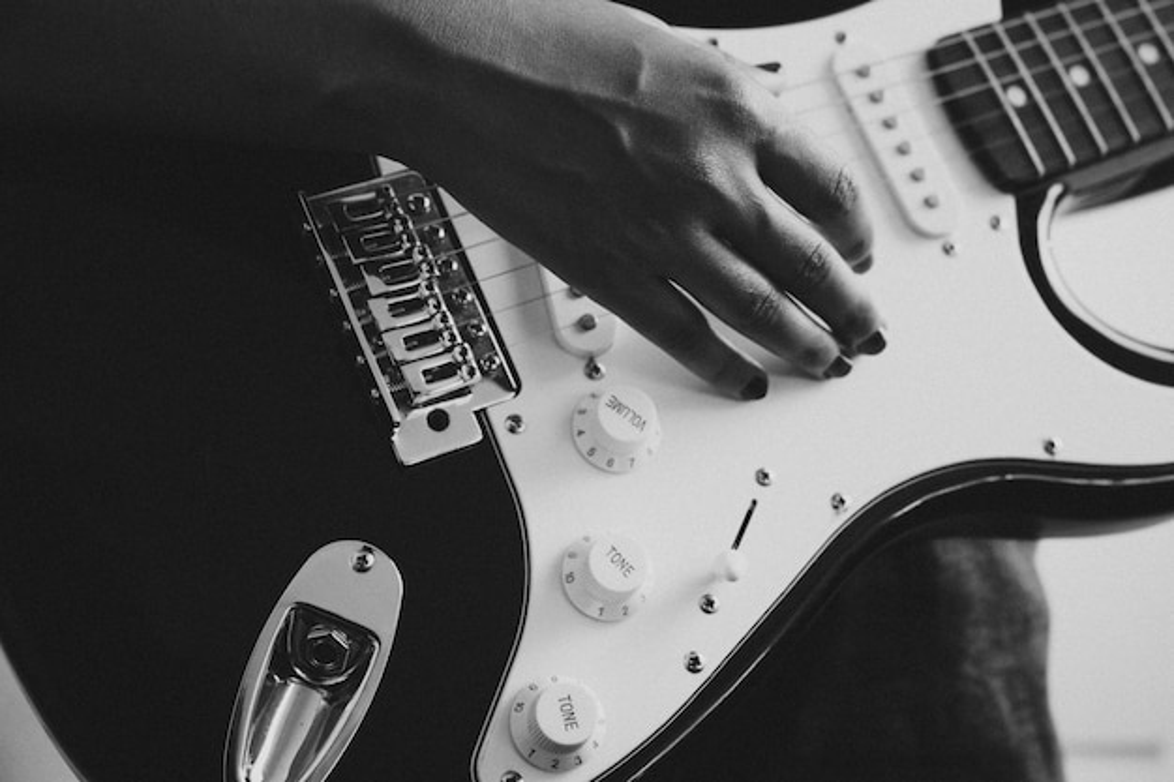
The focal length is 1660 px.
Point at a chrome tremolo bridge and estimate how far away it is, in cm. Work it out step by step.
Pixel: (411, 310)
Edge pixels: (362, 182), (464, 445)
Apparent span = sqrt((464 - 362)^2 + (445 - 182)^2) = 282 px
Actual span ≈ 7.9 cm
Distance = focal length * actual span / apparent span = 1660 * 7.9 / 282 = 46.5 cm
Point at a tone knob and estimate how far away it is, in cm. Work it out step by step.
Pixel: (556, 722)
Edge pixels: (512, 706), (599, 741)
Apparent span = sqrt((599 - 512)^2 + (741 - 706)^2) = 94 px
Actual span ≈ 2.4 cm
Distance = focal length * actual span / apparent span = 1660 * 2.4 / 94 = 42.4 cm
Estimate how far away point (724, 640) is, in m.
0.453
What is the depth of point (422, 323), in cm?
46.5
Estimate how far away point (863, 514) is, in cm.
47.6
